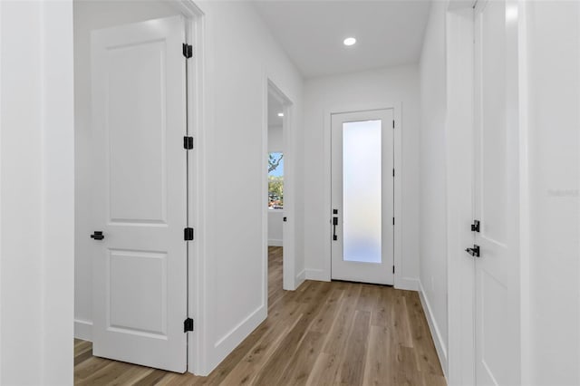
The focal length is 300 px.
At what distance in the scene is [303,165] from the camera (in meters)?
4.28

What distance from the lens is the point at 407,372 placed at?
2016 mm

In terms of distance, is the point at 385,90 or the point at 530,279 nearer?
the point at 530,279

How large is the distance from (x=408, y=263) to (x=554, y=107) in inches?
135

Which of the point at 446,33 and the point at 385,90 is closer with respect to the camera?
the point at 446,33

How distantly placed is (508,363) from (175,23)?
2616mm

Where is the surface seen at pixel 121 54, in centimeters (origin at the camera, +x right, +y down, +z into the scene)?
(-121, -99, 212)

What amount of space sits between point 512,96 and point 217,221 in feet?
5.81

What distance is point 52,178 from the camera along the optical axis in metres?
1.01

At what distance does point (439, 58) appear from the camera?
2.12 meters

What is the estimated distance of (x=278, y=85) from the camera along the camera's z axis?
3340mm

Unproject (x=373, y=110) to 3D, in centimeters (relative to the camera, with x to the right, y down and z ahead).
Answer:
(113, -112, 398)

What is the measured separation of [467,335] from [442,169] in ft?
3.47

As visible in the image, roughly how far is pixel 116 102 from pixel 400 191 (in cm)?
328

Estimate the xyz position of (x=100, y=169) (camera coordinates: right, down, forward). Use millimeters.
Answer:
(-1403, -171, 2182)

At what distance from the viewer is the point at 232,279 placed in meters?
2.32

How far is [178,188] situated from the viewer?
78.2 inches

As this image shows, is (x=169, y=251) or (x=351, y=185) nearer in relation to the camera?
(x=169, y=251)

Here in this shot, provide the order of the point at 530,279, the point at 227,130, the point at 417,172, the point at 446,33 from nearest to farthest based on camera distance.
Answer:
the point at 530,279 < the point at 446,33 < the point at 227,130 < the point at 417,172

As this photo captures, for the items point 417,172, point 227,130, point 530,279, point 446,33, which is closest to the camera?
point 530,279

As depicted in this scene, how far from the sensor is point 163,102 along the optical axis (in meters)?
2.02

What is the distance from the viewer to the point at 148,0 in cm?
231

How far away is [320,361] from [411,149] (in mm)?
2789
